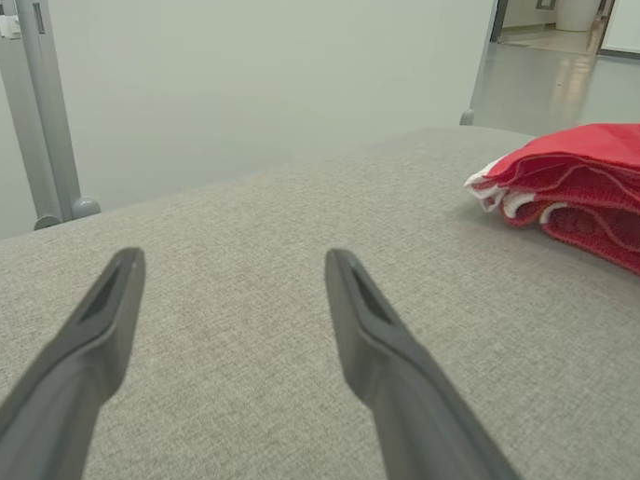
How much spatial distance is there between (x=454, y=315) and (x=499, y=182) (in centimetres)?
11.9

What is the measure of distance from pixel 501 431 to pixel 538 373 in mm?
41

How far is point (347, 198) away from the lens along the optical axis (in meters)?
0.363

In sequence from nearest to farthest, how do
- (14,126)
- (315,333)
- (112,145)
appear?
(315,333) < (14,126) < (112,145)

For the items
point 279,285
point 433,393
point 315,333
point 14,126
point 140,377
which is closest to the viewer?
point 433,393

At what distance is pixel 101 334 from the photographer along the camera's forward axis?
7.3cm

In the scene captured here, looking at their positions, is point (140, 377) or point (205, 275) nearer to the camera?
point (140, 377)

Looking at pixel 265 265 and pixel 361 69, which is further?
pixel 361 69

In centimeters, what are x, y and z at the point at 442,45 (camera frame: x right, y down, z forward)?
(25.7, -41.6, 103.7)

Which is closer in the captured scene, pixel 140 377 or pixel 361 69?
pixel 140 377

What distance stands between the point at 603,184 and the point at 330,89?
2.107 ft

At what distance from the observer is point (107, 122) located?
600 millimetres

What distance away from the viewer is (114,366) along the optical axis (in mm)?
76

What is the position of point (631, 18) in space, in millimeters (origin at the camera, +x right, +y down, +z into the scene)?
(2221, -1606, 3697)

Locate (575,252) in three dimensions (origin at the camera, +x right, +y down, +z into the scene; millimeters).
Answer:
(155, 7, 316)

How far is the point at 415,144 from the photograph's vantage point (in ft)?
1.720

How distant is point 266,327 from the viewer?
8.46 inches

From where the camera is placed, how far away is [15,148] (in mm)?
514

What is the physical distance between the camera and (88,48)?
0.543m

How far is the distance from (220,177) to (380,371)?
2.360 feet

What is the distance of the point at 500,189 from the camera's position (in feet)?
1.066

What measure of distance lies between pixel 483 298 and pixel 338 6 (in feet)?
2.297

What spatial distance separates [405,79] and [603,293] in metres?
0.811
